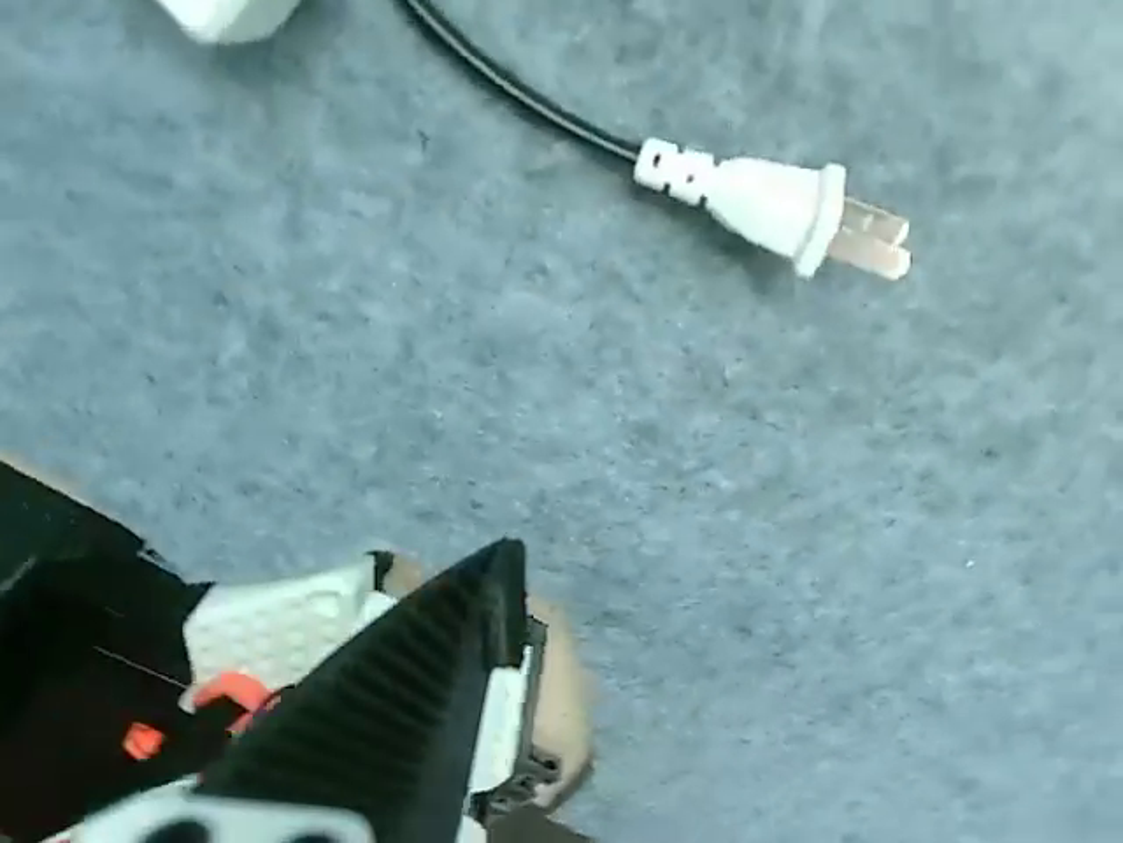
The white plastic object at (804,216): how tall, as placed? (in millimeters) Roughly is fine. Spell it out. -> twenty millimetres
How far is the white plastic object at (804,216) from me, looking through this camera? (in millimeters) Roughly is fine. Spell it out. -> one hundred forty-four millimetres
